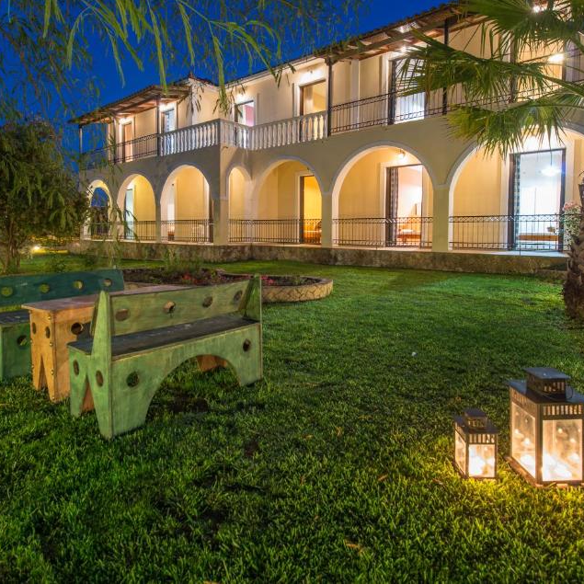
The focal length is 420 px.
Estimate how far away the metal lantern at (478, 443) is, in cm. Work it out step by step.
Edges: (475, 409), (475, 479)
True size: about 33.0 cm
Size in pixels = 479 - 409 = 70 px
Distance = focal length * true size / size in pixels = 420 * 33.0 / 70 = 198.0 cm
